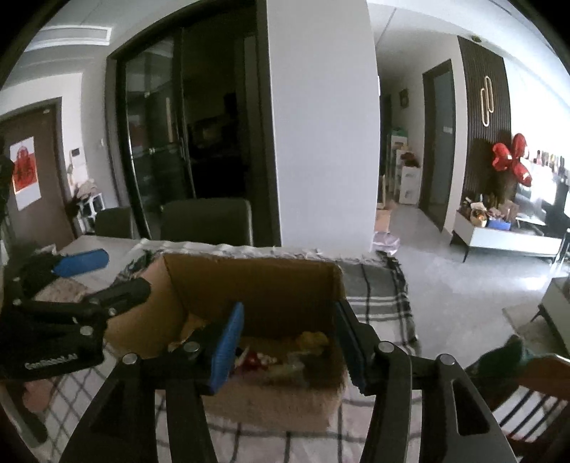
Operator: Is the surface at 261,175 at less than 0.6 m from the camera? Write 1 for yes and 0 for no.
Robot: 0
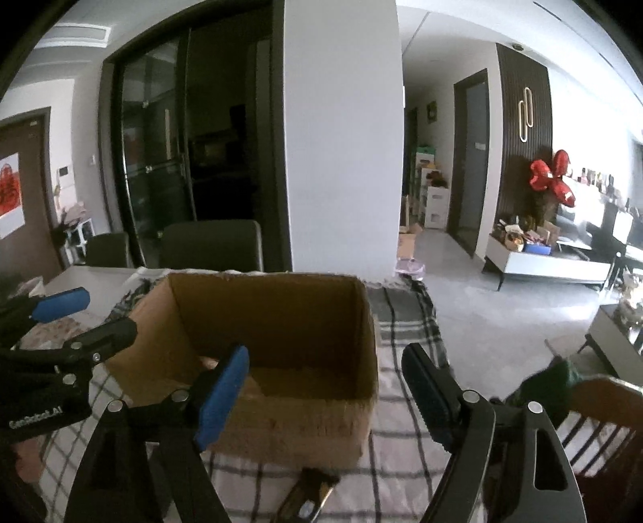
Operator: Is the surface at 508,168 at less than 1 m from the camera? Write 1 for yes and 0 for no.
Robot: 0
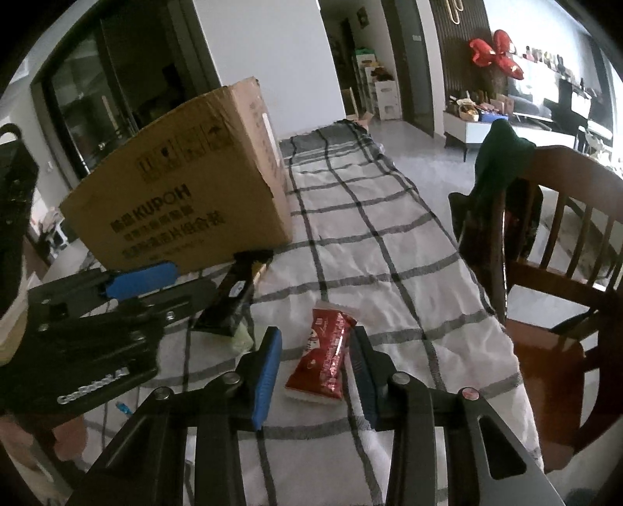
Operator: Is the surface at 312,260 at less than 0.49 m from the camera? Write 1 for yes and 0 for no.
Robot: 1
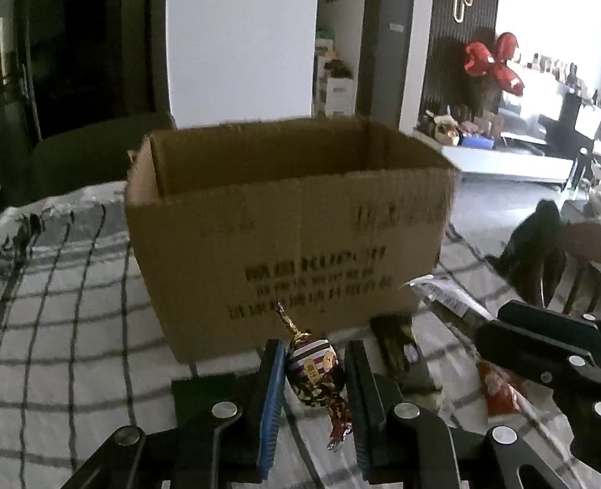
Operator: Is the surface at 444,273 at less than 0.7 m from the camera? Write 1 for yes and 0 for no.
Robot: 1
